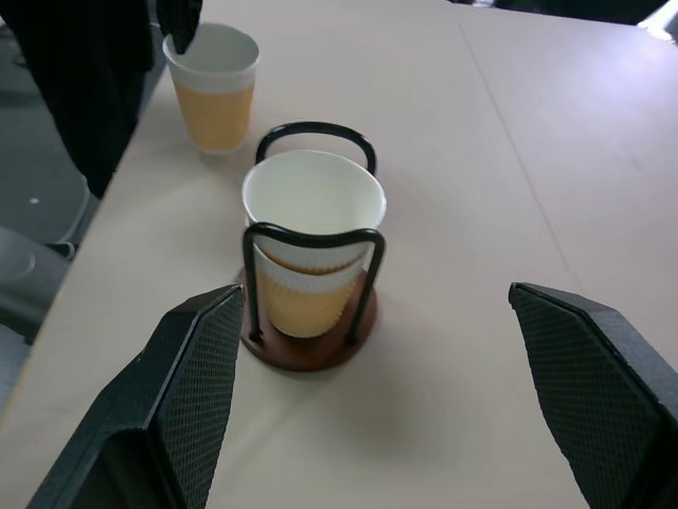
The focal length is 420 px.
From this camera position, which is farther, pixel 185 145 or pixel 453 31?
pixel 453 31

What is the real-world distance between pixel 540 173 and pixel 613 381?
0.43 m

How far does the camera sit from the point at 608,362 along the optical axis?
6.8 cm

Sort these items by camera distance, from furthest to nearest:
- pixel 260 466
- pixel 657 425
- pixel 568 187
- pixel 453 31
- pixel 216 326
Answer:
1. pixel 453 31
2. pixel 568 187
3. pixel 260 466
4. pixel 216 326
5. pixel 657 425

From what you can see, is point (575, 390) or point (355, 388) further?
point (355, 388)

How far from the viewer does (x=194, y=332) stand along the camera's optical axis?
0.07m

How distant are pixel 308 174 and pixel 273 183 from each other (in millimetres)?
21

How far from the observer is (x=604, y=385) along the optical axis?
68 mm

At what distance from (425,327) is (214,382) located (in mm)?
246

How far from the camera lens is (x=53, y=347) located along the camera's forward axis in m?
0.27

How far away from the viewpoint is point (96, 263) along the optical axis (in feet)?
1.03

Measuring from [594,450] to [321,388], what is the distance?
8.37 inches

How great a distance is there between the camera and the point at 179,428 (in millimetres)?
64

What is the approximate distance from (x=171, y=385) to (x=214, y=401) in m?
0.02

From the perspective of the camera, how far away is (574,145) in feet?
1.60

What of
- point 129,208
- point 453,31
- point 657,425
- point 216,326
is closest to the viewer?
point 657,425

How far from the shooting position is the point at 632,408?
0.204 feet

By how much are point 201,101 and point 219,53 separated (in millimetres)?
51

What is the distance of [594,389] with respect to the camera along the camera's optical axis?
7.1 cm

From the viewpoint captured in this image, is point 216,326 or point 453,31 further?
point 453,31

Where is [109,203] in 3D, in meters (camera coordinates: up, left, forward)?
(0.044, 0.189, 0.349)

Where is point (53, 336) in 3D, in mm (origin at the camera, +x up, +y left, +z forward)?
(-55, 189, 277)

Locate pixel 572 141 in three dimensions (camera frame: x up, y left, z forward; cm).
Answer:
(13.6, -28.5, 49.3)
